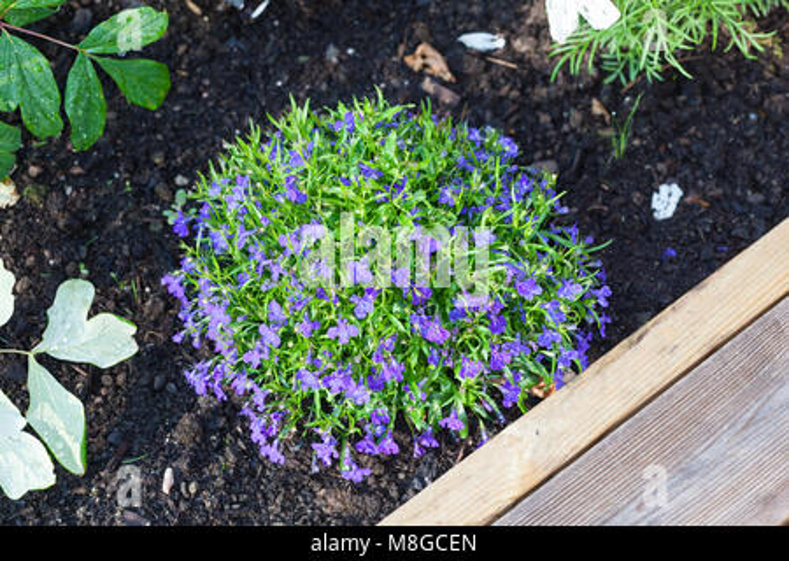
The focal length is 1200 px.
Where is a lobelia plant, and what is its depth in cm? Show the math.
Pixel: (370, 298)
Opposite edges: (163, 281), (609, 291)
Size in pixels = sqrt((609 - 163)^2 + (291 - 281)^2) = 446 px
Actual size: about 22.0 cm
Depth = focal length * actual size / size in pixels = 1200 * 22.0 / 446 = 59.2 cm
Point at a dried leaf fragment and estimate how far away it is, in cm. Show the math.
Pixel: (428, 62)
Opposite edges: (412, 53), (453, 76)
Size in pixels = sqrt((453 - 412)^2 + (76 - 53)^2) = 47 px
Actual size: about 2.9 cm
Depth = focal length * actual size / size in pixels = 1200 * 2.9 / 47 = 74.0 cm
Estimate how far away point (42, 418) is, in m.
0.553
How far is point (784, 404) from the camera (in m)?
0.504
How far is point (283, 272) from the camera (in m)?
0.578
